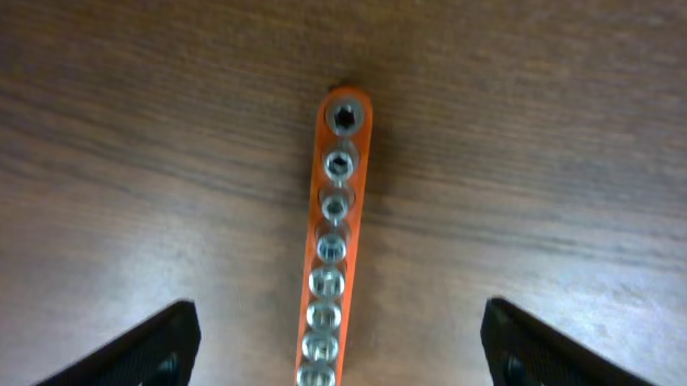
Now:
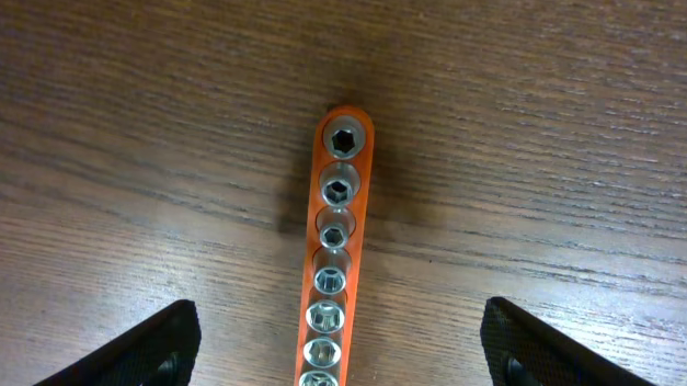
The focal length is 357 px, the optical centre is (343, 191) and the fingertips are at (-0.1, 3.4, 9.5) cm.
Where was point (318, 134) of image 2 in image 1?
[320, 112]
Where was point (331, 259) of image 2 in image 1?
[332, 230]
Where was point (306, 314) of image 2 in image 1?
[308, 280]
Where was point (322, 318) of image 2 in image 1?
[324, 285]
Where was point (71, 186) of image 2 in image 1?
[86, 164]
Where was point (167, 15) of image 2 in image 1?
out of view
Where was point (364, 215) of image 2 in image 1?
[363, 189]
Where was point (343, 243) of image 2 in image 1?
[343, 215]
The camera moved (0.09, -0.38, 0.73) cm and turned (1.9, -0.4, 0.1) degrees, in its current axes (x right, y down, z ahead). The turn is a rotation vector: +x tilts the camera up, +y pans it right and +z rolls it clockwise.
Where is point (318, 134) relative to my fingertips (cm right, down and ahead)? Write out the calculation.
Match in image 1: (320, 112)
Lens distortion: small, but the shift is too small to rely on once the turn is undone
Depth by eye ≈ 9.5 cm
Right of the camera = (x − centre x) × depth / focal length = (318 − 343) × 9.5 / 357 = -0.7 cm
Down from the camera = (y − centre y) × depth / focal length = (134 − 191) × 9.5 / 357 = -1.5 cm
Offset = (right, down, depth) − fingertips = (-0.7, -1.5, 9.5) − (-0.1, 3.4, 9.5) = (-0.6, -4.9, 0.0) cm
Between the fingers? no
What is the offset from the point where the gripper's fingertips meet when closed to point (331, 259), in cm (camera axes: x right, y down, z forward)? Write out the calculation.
Match in image 1: (332, 230)
Lens distortion: small
Without the rotation = (332, 230) rotated by (-1.9, 0.4, -0.1) degrees = (335, 242)
Parallax in y = 242 − 259 = -17 px
Pixels from centre = 242 − 191 = 51 px
Depth = (focal length × move down − pixels from centre × move ahead) / parallax = (357 × (-0.38) − 51 × 0.73) / (-17) = (-135.66 − 37.23) / (-17) = -172.89 / (-17) = 10.2 cm
Right of the camera = (x − centre x) × depth / focal length = (331 − 343) × 10.2 / 357 = -0.3 cm
Down from the camera = (y − centre y) × depth / focal length = (259 − 191) × 10.2 / 357 = 1.9 cm
Offset = (right, down, depth) − fingertips = (-0.3, 1.9, 10.2) − (-0.1, 3.4, 9.5) = (-0.2, -1.5, 0.7) cm
Between the fingers? maybe
